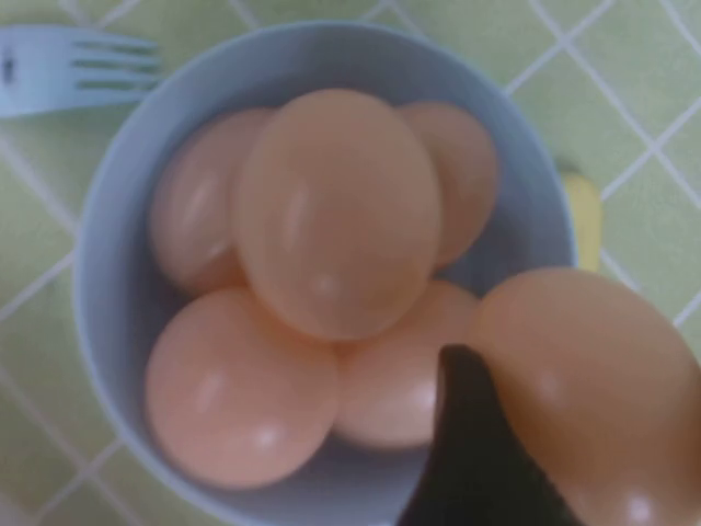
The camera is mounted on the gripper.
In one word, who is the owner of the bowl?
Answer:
Unknown
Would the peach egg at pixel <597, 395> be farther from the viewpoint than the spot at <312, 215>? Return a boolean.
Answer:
False
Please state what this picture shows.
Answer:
The picture shows several peach-coloured eggs in a pale blue-grey bowl, another egg by a dark gripper finger, and a light-coloured fork on a green surface with a grid of pale lines.
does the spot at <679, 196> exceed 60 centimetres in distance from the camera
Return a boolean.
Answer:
False
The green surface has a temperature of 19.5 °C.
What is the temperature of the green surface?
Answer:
The temperature of the green surface is 19.5 °C.
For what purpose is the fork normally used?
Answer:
It is normally used to pick up food and bring it to the mouth.
